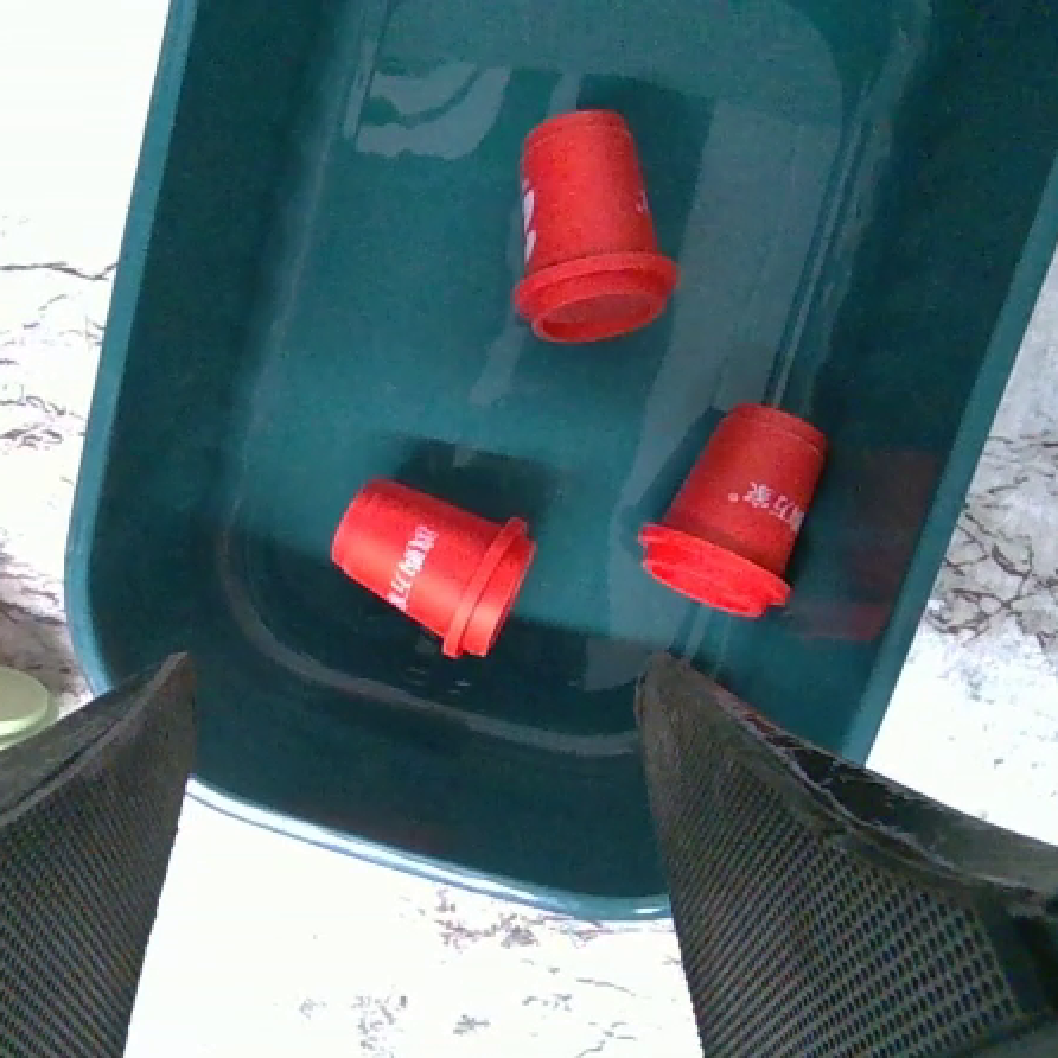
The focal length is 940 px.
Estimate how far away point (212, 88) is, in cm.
18.2
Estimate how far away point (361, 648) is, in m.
0.25
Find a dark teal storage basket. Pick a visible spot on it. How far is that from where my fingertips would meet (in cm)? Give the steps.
Where the fingertips would meet: at (394, 687), depth ≈ 14.9 cm
Dark teal storage basket: at (864, 164), depth ≈ 21.8 cm
Forward = object depth - fingertip depth = 21.8 - 14.9 = 6.9 cm
Right of the fingertips ≈ 10.8 cm
Down from the fingertips ≈ -11.5 cm
Distance = sqrt(forward^2 + right^2 + down^2) = sqrt(6.9^2 + 10.8^2 + (-11.5)^2) = 17.2 cm
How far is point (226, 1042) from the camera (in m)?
0.28
